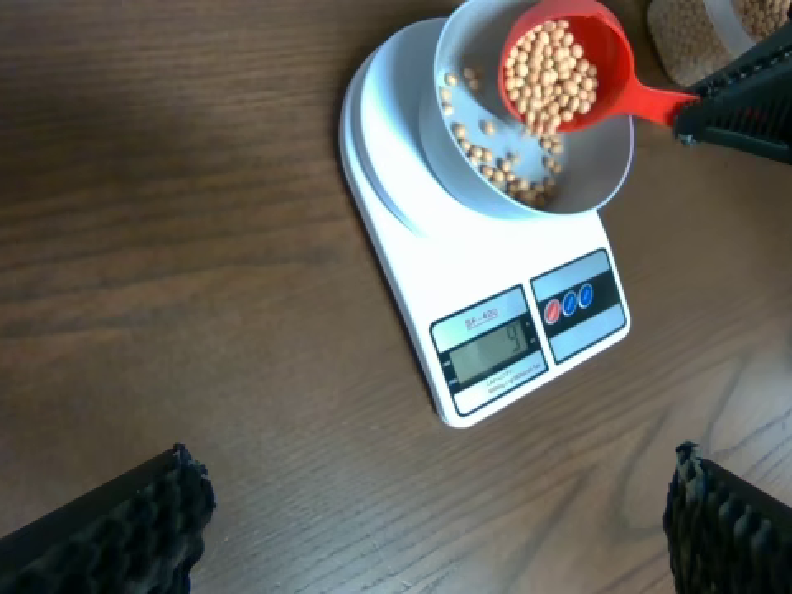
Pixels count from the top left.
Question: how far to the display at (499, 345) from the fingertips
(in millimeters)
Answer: 217 mm

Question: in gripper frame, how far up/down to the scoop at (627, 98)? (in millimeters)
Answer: Up by 44 mm

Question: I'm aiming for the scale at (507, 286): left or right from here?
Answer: Right

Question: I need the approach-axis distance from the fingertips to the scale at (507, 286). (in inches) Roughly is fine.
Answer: 8 in

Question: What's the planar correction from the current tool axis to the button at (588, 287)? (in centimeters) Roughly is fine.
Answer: Right by 9 cm; down by 7 cm

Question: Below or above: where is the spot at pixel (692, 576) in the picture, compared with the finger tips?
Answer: Below

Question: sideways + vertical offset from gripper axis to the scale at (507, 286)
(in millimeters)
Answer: Right by 38 mm; down by 60 mm

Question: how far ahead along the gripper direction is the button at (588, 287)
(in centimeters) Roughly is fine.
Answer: 24 cm

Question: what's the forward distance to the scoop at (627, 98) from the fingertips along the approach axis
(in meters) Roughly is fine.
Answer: 0.21 m

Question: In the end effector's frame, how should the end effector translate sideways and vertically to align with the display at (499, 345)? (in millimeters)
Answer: Right by 32 mm; down by 89 mm

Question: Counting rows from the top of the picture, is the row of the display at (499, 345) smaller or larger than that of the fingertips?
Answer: Smaller

